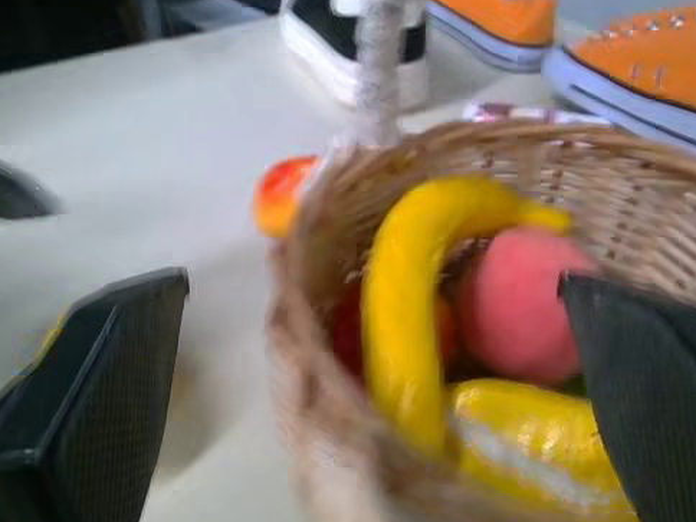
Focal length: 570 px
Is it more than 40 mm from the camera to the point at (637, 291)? yes
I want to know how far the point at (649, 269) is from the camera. Roughly 263 mm.
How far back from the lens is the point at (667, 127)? Close to 336 mm.
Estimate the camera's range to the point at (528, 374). Estimated at 249 mm.
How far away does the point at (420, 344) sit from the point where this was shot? It's about 197 mm away.
